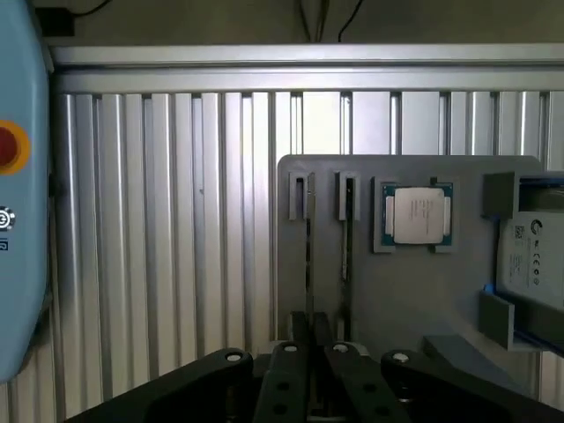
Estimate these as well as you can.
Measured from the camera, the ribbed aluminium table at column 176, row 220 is 28 centimeters away.
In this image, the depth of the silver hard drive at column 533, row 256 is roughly 23 centimeters.
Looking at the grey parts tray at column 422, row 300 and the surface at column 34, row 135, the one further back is the grey parts tray at column 422, row 300.
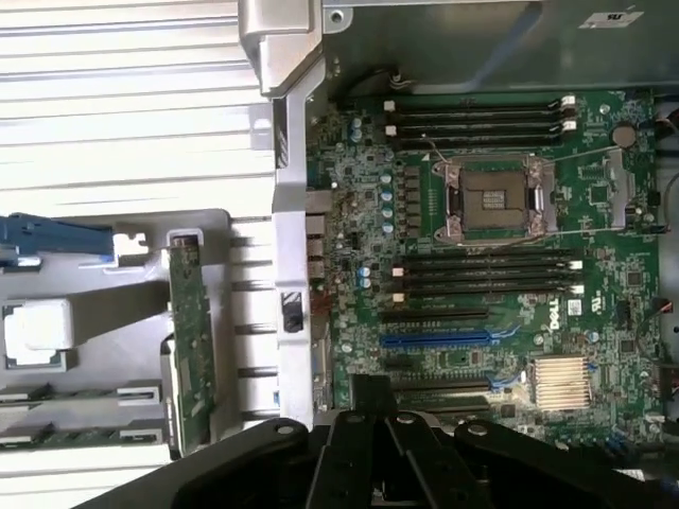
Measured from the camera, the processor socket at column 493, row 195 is 35 centimeters away.
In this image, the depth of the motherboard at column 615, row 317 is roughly 36 centimeters.
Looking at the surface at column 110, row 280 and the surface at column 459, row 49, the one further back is the surface at column 110, row 280.
